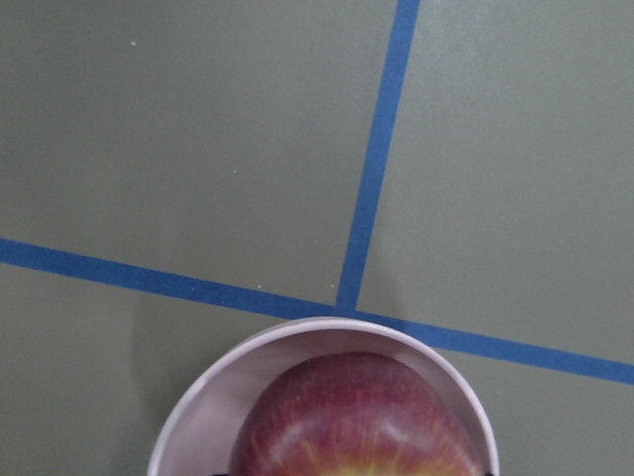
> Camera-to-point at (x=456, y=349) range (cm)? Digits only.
21.7
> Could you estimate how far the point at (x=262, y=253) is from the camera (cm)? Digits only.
20.1
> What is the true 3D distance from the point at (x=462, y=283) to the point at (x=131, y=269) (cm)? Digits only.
14.8
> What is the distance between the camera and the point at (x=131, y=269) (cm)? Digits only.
19.4
